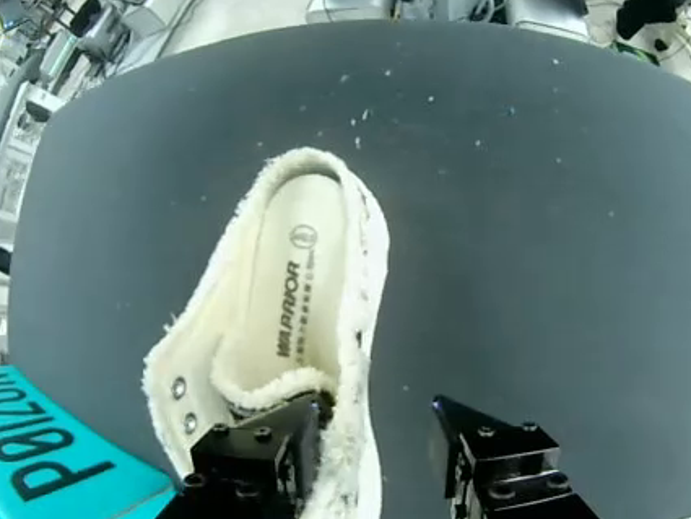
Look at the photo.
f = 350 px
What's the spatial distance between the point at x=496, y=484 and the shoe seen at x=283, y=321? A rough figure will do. 0.13 m
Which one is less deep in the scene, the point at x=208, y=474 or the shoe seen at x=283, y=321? The point at x=208, y=474
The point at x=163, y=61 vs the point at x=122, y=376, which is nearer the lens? The point at x=122, y=376
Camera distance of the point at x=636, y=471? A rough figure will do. 0.13 m
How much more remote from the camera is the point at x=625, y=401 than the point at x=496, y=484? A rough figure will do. 0.08 m
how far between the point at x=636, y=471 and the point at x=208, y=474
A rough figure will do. 0.25 m
